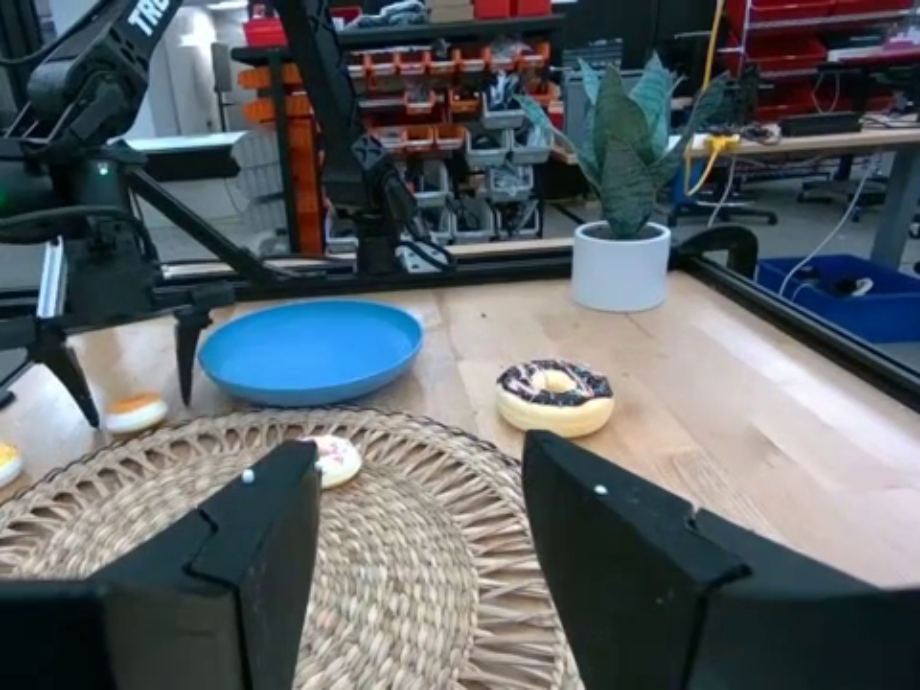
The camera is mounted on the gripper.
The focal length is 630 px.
(1) gripper close to the small yellow donut at 137,413: should it move right or left to line up?
1: right
2: left
Solution: 2
(2) Which side of the image would the small yellow donut at 137,413 move toward on its way to the small pale donut at 554,393, the left or the right?
1: left
2: right
Solution: 2
